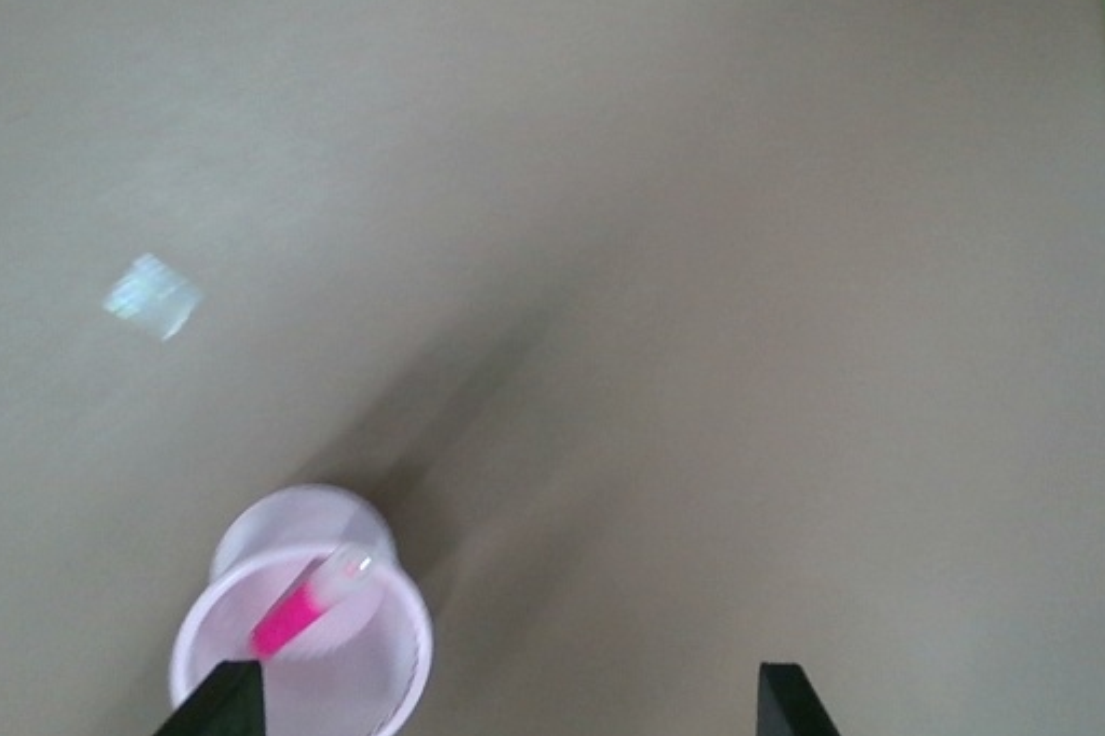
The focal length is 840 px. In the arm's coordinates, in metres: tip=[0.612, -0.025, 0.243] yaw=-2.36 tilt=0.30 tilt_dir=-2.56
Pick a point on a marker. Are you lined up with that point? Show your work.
Marker: pixel (303, 605)
Where the gripper would land: (396, 424)
Offset right in the picture: about -0.046 m
Offset up in the picture: about -0.064 m
Picture right, in the arm's axes = (cos(yaw), sin(yaw)) = (cos(-2.36), sin(-2.36)) = (-0.710, -0.704)
Picture up, in the arm's axes = (-sin(yaw), cos(yaw)) = (0.704, -0.710)
Move = offset right * picture right + offset up * picture up = -0.046 * (-0.710, -0.704) + (-0.064) * (0.704, -0.710) = (-0.012, 0.078) m
Target = tip + move = (0.612, -0.025) + (-0.012, 0.078) = (0.600, 0.053) m
Distance to move = sqrt((-0.012)^2 + 0.078^2) = 0.079 m
Lined up (within 0.02 m)? 0.079 >= 0.02, so no
